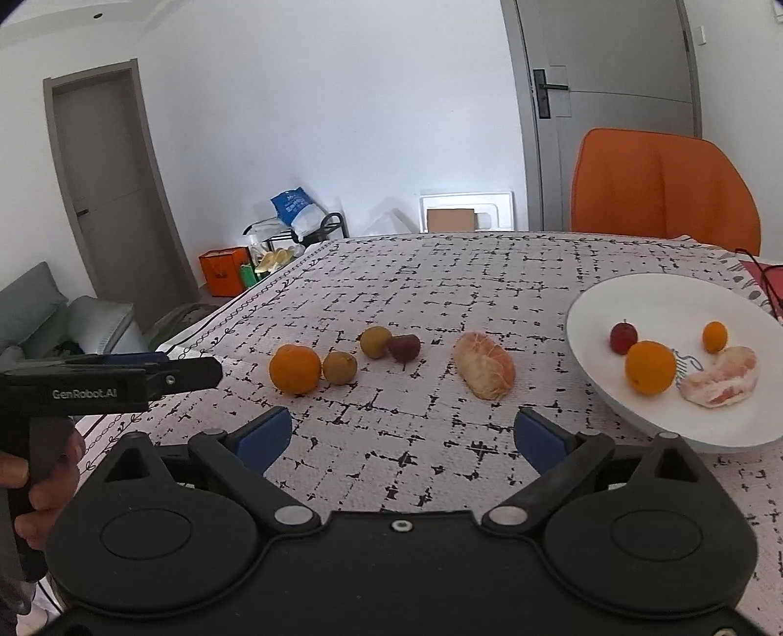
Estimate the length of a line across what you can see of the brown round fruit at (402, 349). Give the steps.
Actual size ≈ 2.5 cm
Edges: (389, 351), (420, 347)
Size in the image = √((420 − 389)² + (351 − 347)²) = 31 px
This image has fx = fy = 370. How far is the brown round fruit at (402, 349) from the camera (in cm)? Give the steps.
Distance = focal length × actual size ÷ size in the image = 370 × 2.5 ÷ 31 = 29.8 cm
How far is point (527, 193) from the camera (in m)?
1.556
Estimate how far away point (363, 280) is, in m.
0.448
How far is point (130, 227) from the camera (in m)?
1.982
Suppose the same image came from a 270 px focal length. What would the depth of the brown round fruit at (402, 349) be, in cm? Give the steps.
Distance = focal length × actual size ÷ size in the image = 270 × 2.5 ÷ 31 = 21.8 cm
